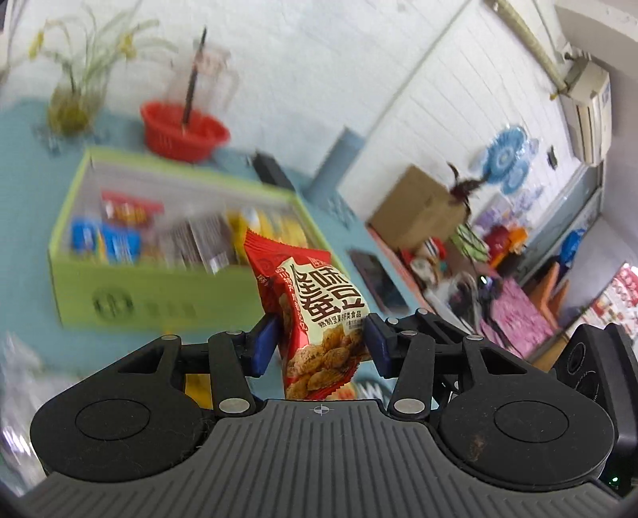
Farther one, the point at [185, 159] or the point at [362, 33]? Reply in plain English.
The point at [362, 33] sits farther back.
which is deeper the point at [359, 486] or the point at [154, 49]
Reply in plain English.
It's the point at [154, 49].
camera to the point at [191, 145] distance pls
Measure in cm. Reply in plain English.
45.0 centimeters.
